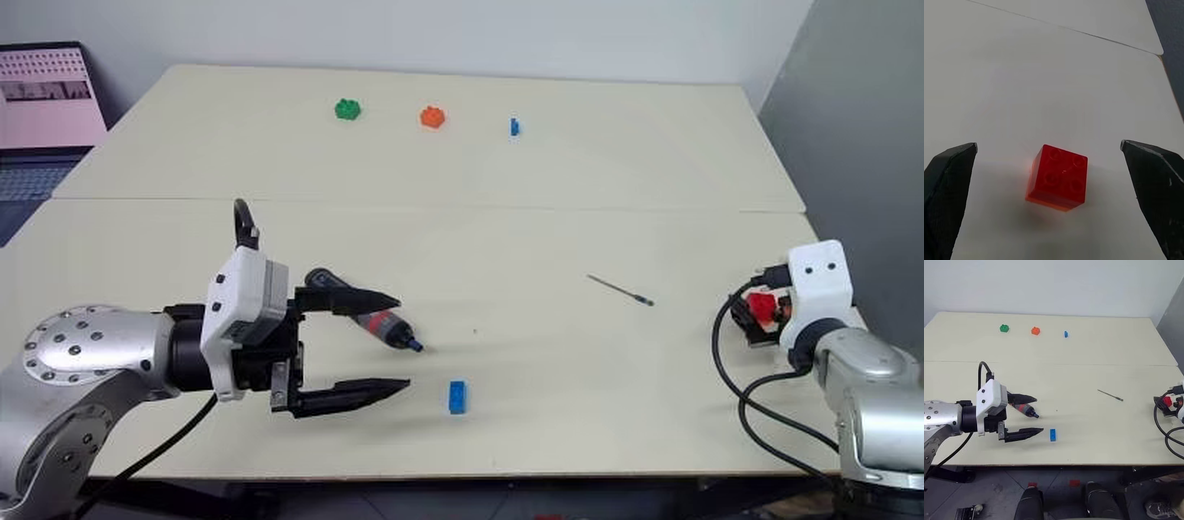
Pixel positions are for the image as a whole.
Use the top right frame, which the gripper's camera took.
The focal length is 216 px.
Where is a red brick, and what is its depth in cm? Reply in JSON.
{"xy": [1057, 176], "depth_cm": 11.9}
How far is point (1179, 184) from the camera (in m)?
0.06
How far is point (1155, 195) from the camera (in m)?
0.07
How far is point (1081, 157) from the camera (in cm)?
12.6
